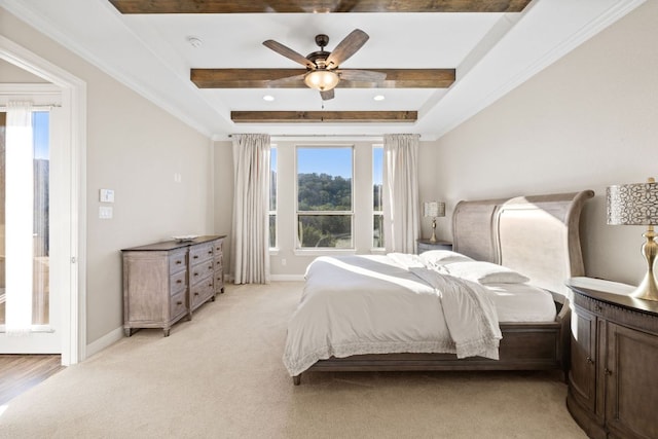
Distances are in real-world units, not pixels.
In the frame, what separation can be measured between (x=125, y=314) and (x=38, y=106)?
2164 mm

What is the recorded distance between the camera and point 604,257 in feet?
7.21

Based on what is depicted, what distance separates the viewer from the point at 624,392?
4.98ft

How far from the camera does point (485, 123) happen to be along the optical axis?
3.71 metres

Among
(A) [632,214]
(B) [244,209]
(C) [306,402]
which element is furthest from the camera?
(B) [244,209]

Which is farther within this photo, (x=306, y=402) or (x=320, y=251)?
(x=320, y=251)

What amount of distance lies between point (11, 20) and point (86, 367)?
2.75 m

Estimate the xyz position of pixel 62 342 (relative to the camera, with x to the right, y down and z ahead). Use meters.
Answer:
(-2.38, 1.10, 2.53)

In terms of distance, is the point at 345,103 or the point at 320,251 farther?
the point at 320,251

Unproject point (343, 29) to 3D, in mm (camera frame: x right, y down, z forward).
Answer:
(137, -1743, 2598)

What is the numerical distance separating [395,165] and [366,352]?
12.7 feet

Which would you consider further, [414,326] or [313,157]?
[313,157]

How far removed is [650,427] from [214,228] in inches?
224

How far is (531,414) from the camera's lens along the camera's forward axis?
188 centimetres

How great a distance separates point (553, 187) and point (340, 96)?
2.81 meters

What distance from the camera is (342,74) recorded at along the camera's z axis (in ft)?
9.26

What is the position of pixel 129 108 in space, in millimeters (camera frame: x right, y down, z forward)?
(-2253, -1251, 3193)

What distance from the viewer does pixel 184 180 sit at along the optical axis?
446 centimetres

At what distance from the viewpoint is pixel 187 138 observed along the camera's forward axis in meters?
4.53

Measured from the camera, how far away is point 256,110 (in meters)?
4.67

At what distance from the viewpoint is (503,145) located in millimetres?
3354

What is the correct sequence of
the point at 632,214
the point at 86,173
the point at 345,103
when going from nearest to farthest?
the point at 632,214, the point at 86,173, the point at 345,103

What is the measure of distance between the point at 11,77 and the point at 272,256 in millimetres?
4018
